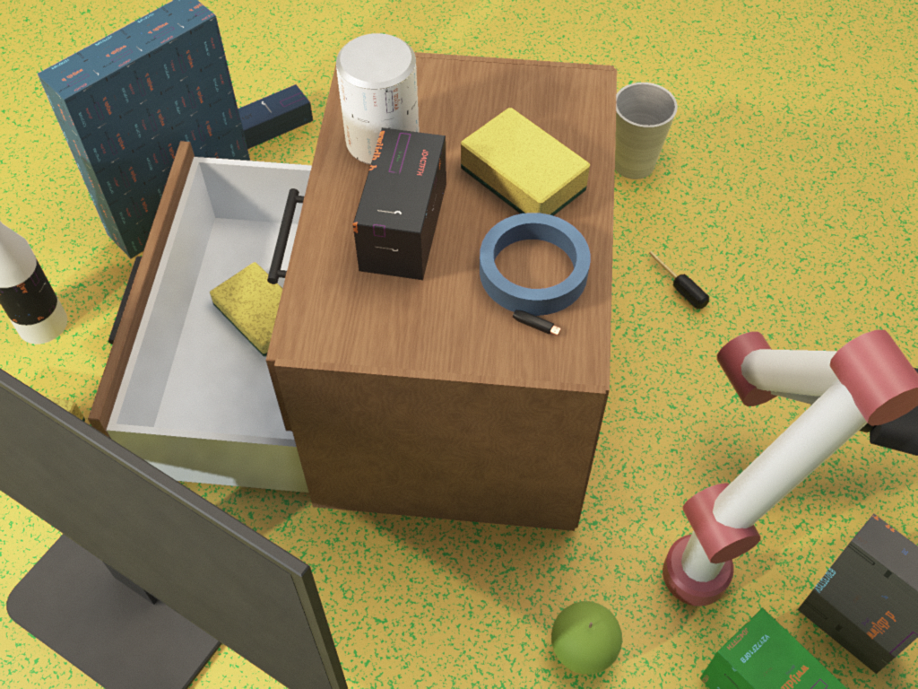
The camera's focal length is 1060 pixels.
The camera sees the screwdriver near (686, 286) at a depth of 4ft.
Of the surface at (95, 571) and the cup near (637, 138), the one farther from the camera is the cup near (637, 138).
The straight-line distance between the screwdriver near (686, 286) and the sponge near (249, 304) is 2ft.
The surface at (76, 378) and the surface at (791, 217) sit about 3ft from each other.
